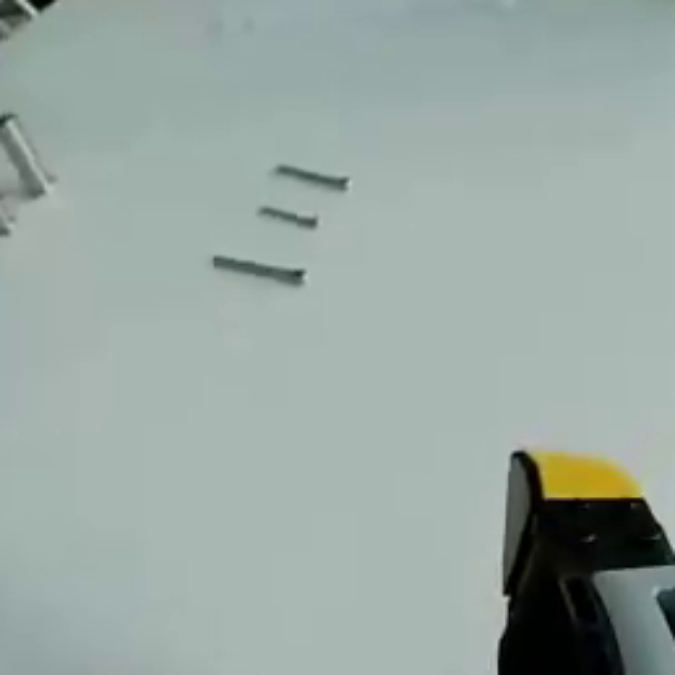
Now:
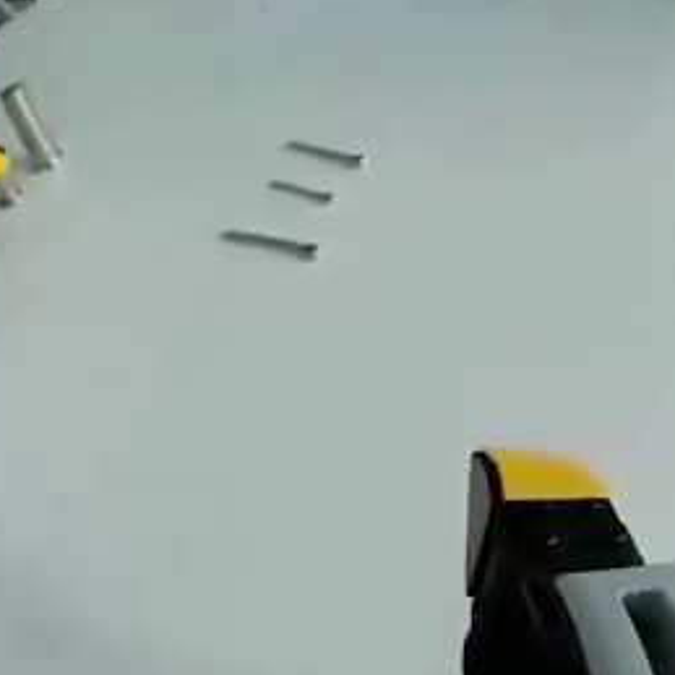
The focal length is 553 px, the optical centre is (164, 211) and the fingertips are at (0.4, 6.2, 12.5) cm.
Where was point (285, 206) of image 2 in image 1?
[274, 231]
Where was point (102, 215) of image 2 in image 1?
[93, 242]
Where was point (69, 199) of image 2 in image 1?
[61, 226]
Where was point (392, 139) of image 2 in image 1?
[379, 156]
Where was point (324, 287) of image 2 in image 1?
[313, 311]
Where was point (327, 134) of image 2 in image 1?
[314, 158]
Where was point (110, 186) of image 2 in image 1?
[101, 213]
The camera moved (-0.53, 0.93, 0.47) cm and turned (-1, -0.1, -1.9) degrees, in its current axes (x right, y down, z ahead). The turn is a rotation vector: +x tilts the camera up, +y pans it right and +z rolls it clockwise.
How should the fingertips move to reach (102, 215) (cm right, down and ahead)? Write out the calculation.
In image 1: (93, 242)
Lens distortion: small
Corrected for the turn = (93, 242) rotated by (1, 0.1, 1.9) degrees = (93, 230)
Shift in y = 230 − 215 = 15 px
Pixels from centre = 230 − 211 = 19 px
Depth = (focal length × move down − pixels from centre × move ahead) ÷ shift = (553 × 0.93 − 19 × 0.47) ÷ 15 = (514.29 − 8.93) ÷ 15 = 505.36 ÷ 15 = 33.7 cm
Right of the camera = (x − centre x) × depth ÷ focal length = (102 − 164) × 33.7 ÷ 553 = -3.8 cm
Down from the camera = (y − centre y) × depth ÷ focal length = (215 − 211) × 33.7 ÷ 553 = 0.2 cm
Offset = (right, down, depth) − fingertips = (-3.8, 0.2, 33.7) − (0.4, 6.2, 12.5) = (-4.2, -6.0, 21.2) cm
Is that point where the fingertips would close? no
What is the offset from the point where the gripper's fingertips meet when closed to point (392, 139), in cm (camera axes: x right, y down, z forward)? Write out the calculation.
In image 1: (379, 156)
Lens distortion: too large to triangulate
Depth by eye ≈ 29.3 cm
Right of the camera ≈ 12.9 cm
Down from the camera ≈ -4.1 cm
Offset = (right, down, depth) − fingertips = (12.9, -4.1, 29.3) − (0.4, 6.2, 12.5) = (12.5, -10.3, 16.8) cm
Is that point where the fingertips would close? no
